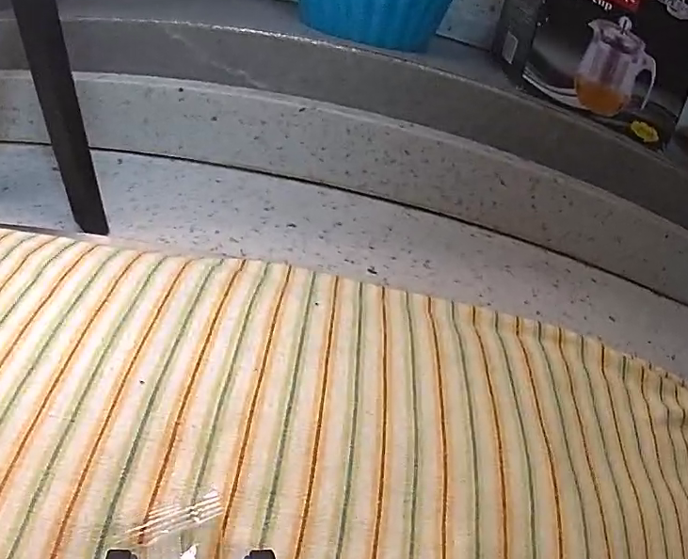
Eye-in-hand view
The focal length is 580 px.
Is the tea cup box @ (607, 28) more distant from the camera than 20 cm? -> Yep
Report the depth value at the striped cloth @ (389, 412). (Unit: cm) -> 16.9
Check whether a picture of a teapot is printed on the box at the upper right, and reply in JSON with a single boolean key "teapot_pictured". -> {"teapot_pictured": true}
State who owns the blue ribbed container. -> Can't tell from the photo.
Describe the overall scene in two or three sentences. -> A cream fabric with orange and green stripes covers most of the foreground, with dark gripper tips and a small piece of clear, shiny material at the bottom edge. Behind it is a pale speckled surface with a raised ledge, and a dark post stands on the left. A blue ribbed container and a dark box picturing a glass teapot sit along the back.
